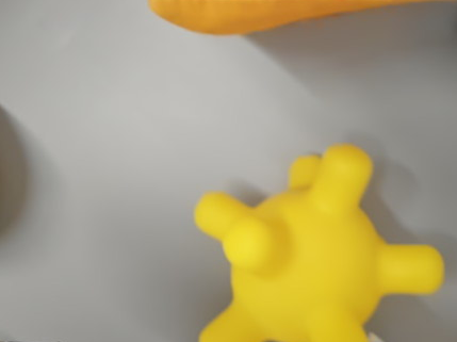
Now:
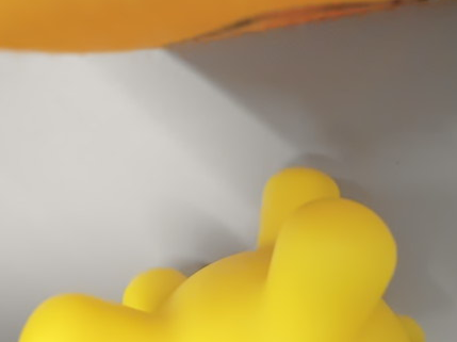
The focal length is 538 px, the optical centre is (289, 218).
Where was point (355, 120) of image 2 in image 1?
[353, 77]
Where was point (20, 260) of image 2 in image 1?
[147, 166]
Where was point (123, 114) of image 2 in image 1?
[213, 74]
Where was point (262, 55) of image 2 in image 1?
[297, 37]
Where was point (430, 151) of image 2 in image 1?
[400, 96]
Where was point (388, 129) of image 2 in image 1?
[373, 82]
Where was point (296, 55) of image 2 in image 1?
[318, 37]
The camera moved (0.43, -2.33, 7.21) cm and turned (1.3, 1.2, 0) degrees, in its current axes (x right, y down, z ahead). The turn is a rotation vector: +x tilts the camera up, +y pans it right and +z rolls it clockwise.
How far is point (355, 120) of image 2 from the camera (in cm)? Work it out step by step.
Same point in image 1: (353, 77)
Lens distortion: small
Without the rotation = (353, 77) rotated by (-1.3, -1.2, 0) degrees = (341, 90)
Shift in y = 90 - 120 = -30 px
Pixels from centre = 90 - 218 = -128 px
Depth = (focal length * move down - pixels from centre * move ahead) / shift = (538 * (-2.33) - (-128) * 7.21) / (-30) = (-1253.54 - (-922.88)) / (-30) = -330.66 / (-30) = 11.0 cm
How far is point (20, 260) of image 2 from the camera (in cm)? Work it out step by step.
Same point in image 1: (147, 166)
Lens distortion: small
Without the rotation = (147, 166) rotated by (-1.3, -1.2, 0) degrees = (135, 178)
Shift in x = 135 - 20 = 115 px
Pixels from centre = 135 - 289 = -154 px
Depth = (focal length * move right - pixels from centre * move ahead) / shift = (538 * 0.43 - (-154) * 7.21) / 115 = (231.34 - (-1110.34)) / 115 = 1341.68 / 115 = 11.7 cm
